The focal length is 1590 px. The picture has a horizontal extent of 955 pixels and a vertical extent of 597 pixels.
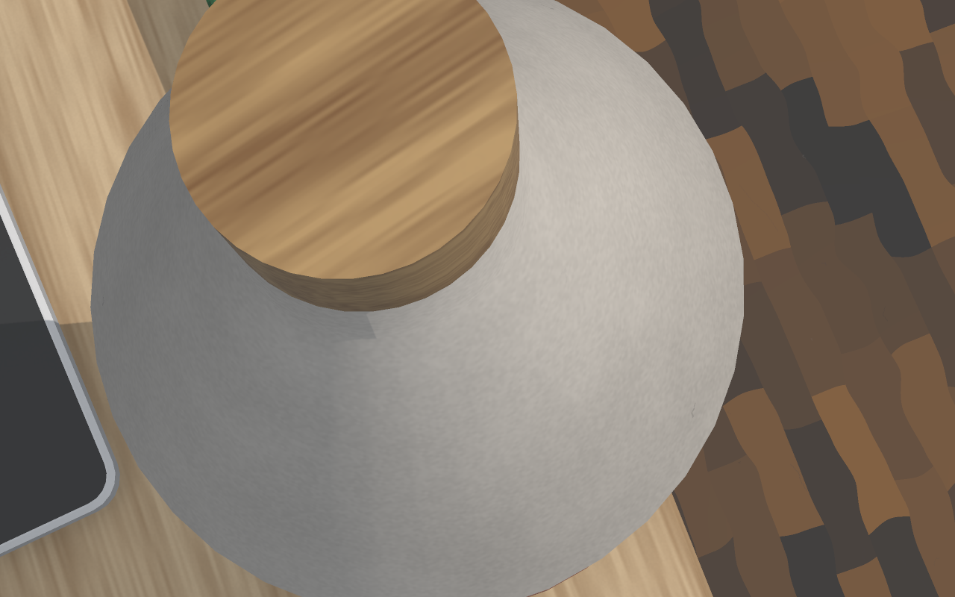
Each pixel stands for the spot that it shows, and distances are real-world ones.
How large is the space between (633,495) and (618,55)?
5.8 centimetres

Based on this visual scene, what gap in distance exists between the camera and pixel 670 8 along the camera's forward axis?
1.22 m

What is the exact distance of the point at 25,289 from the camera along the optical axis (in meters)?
0.45

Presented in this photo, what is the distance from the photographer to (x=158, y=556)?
44.0cm

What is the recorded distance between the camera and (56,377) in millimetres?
442

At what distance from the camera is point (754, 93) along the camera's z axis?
1.20 metres

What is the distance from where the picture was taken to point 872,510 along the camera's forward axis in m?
1.14

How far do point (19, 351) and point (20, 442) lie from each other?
0.99 inches

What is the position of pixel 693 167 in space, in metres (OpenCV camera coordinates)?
(0.028, -0.017, 0.205)

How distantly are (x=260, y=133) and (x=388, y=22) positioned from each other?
0.048ft

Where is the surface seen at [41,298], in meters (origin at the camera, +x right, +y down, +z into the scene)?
(-0.123, 0.000, 0.447)

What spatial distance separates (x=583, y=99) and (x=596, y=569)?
270 millimetres

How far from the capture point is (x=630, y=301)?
0.18 m

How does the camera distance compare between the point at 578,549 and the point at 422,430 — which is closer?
the point at 422,430

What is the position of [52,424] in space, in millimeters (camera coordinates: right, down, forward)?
(-117, 35, 440)

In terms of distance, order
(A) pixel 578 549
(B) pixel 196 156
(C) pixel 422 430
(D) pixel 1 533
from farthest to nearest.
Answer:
(D) pixel 1 533 → (A) pixel 578 549 → (C) pixel 422 430 → (B) pixel 196 156

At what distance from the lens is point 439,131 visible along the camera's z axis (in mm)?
136

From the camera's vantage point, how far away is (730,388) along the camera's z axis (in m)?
1.16

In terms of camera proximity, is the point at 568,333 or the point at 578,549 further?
the point at 578,549

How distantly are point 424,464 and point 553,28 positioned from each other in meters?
0.06

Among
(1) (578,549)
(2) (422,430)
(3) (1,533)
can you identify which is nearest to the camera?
(2) (422,430)

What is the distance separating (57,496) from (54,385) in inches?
1.21

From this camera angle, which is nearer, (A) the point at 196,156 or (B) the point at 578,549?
(A) the point at 196,156
